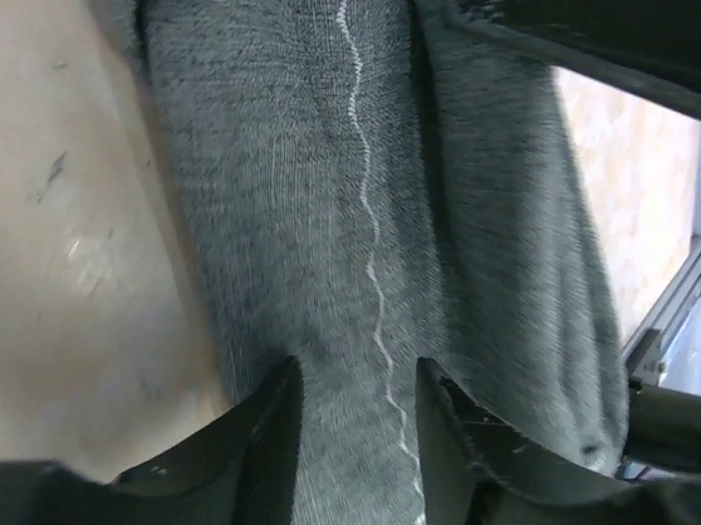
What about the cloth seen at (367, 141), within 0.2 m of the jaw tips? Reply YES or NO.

YES

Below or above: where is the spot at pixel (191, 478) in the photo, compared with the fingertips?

below

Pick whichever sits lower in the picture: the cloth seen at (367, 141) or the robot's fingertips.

the robot's fingertips

